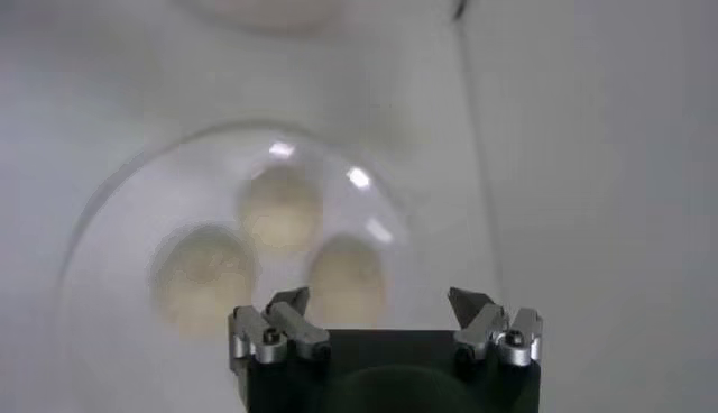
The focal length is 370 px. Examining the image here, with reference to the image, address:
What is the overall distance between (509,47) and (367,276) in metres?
0.345

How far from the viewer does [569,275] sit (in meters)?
0.423

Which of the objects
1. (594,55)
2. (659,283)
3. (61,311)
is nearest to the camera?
(61,311)

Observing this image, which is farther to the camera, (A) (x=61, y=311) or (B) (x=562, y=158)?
(B) (x=562, y=158)

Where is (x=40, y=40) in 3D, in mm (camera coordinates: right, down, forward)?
(-272, -141, 309)

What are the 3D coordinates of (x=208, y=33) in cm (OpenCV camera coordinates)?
(-15.0, -17.0, 35.4)

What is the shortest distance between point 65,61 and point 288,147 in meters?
0.200

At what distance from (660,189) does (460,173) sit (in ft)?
0.606

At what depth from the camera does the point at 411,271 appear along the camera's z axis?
15.04 inches

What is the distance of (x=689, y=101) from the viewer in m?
0.313

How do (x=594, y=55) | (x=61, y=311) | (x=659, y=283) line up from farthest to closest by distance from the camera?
(x=594, y=55)
(x=659, y=283)
(x=61, y=311)

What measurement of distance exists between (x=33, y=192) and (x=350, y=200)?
0.864 feet

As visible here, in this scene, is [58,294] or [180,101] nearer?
[58,294]

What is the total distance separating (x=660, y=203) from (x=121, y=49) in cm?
50.9

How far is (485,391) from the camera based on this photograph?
0.130m

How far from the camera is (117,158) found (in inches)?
12.34

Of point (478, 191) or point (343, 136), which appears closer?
point (343, 136)

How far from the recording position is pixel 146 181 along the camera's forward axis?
0.314 m

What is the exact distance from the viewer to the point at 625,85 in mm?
365

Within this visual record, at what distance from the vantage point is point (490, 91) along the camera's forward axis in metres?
0.455

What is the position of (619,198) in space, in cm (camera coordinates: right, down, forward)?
(26.1, -1.0, 37.1)

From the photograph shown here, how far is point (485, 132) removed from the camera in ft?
1.452

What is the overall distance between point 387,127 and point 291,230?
153 millimetres
